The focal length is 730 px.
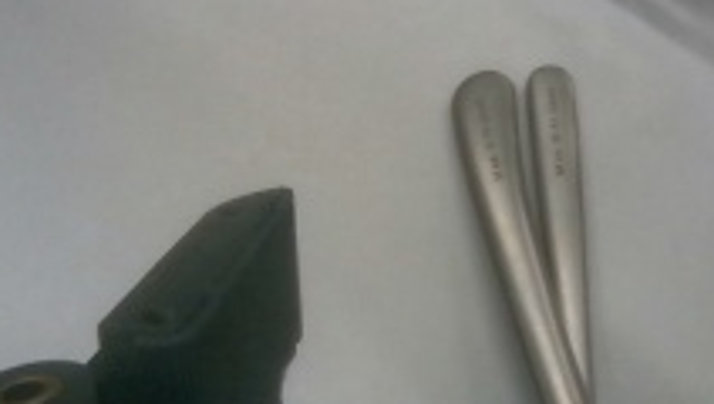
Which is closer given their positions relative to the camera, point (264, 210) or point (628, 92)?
point (264, 210)

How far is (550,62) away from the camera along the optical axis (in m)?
0.207

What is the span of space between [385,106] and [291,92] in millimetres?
29

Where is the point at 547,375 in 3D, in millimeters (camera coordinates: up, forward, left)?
(-38, 157, -42)

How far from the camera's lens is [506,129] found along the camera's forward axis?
0.194m

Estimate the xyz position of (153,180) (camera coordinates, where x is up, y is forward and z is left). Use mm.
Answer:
(6, 213, 55)

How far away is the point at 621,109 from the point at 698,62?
0.029m

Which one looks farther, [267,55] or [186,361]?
[267,55]

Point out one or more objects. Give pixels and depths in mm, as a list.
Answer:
- handles (496, 166): 189 mm

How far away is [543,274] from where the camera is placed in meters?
0.174

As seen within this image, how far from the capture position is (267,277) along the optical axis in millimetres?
89

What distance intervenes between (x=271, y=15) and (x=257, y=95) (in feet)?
0.104

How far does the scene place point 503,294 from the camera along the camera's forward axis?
176 mm

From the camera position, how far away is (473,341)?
0.568 ft

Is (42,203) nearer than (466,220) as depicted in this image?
No

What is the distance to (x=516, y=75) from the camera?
0.208m

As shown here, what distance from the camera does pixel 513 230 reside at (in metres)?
0.179

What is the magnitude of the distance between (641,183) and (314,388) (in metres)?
0.097
